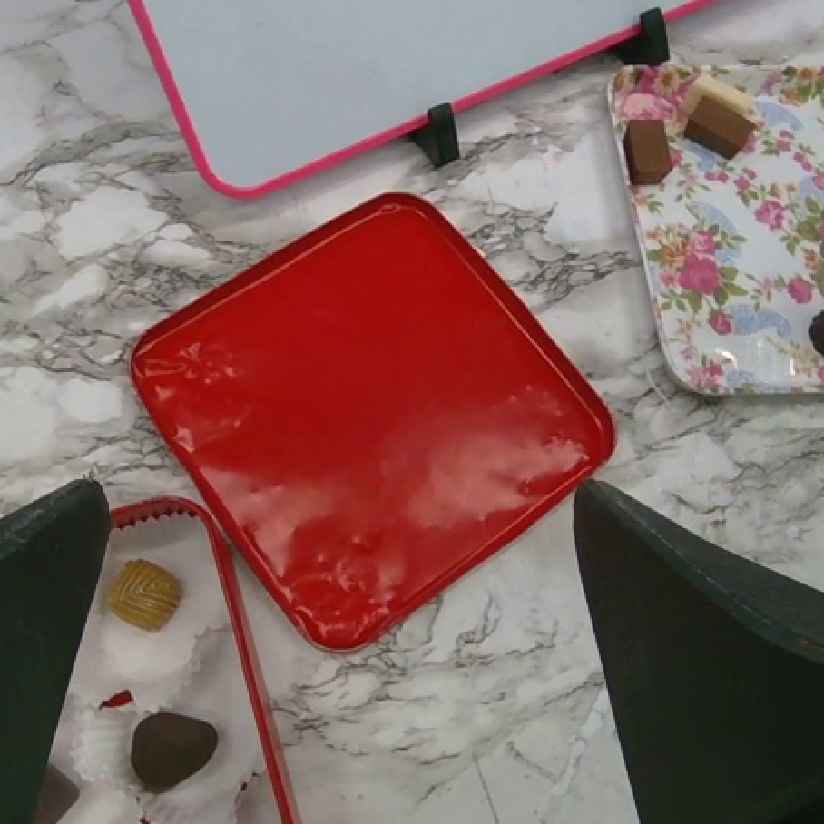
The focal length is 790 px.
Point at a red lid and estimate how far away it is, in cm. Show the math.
Pixel: (382, 420)
Endpoints: (264, 259), (480, 560)
Apparent size = √((480 − 264)² + (560 − 259)²) = 370 px
Real size ≈ 18.8 cm
Depth = focal length × real size ÷ apparent size = 790 × 18.8 ÷ 370 = 40.1 cm
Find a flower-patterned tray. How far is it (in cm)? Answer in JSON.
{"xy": [734, 220], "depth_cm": 44.9}
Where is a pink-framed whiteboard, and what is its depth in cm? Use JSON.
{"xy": [313, 44], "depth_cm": 39.1}
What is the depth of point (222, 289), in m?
0.40
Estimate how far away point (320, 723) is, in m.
0.34
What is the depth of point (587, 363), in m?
0.41
